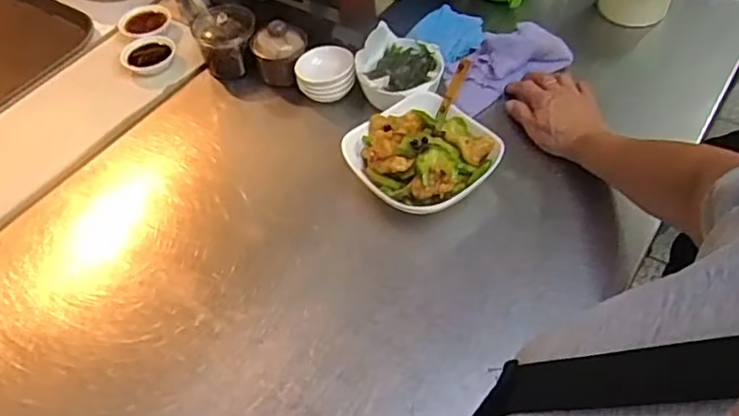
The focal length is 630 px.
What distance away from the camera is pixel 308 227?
70.0 centimetres

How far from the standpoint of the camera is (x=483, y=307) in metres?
0.629

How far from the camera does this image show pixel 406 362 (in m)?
0.591

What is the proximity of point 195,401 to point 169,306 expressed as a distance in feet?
0.355

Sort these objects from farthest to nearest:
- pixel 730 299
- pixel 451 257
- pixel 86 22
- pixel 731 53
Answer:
1. pixel 86 22
2. pixel 731 53
3. pixel 451 257
4. pixel 730 299

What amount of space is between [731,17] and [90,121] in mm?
900

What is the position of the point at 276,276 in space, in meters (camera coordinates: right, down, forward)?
(-0.096, 0.071, 0.654)

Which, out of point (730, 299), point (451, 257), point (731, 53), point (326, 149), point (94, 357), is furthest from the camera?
point (731, 53)

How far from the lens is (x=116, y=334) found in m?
0.622

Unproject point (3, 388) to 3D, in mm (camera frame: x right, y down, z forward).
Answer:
(-343, 169, 593)

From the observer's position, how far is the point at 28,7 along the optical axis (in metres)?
1.040

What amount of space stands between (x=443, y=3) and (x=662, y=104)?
33.1 cm

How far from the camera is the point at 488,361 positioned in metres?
0.588

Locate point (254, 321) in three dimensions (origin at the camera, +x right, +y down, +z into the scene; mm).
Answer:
(-113, 112, 622)

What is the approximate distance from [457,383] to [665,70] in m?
0.549

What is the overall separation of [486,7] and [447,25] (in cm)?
7.5

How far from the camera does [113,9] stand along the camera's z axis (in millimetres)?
997

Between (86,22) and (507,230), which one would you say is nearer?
(507,230)

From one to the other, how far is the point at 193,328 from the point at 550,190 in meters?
0.407

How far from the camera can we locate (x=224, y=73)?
2.788 feet

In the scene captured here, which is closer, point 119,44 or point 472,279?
point 472,279

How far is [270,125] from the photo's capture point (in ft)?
2.627

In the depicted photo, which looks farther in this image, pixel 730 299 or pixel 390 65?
pixel 390 65
